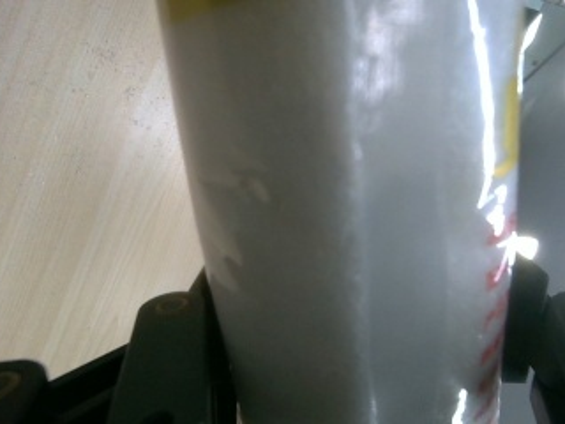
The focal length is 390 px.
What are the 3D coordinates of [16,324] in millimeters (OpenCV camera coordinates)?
(-143, 61, 221)

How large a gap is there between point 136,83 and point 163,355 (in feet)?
0.68

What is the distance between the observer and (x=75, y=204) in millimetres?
226

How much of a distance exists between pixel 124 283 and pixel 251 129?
0.951 feet

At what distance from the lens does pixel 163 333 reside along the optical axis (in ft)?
0.23

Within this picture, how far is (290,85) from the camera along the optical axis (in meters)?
0.05

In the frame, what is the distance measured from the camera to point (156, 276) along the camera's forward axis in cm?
35.9

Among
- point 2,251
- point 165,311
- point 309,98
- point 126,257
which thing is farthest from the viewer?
point 126,257

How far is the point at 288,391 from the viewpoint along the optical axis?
0.217 ft

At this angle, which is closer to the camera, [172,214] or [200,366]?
[200,366]

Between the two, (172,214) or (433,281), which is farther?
(172,214)

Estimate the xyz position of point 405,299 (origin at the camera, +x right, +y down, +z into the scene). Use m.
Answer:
(0.020, 0.014, 0.060)

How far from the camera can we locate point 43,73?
177 mm

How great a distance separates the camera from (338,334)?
6.0 cm

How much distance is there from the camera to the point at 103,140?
226 mm

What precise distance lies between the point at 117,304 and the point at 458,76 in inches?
12.51

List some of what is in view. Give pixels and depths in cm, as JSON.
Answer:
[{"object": "bag", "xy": [343, 212], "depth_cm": 5.5}]

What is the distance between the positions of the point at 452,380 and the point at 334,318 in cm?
2.6
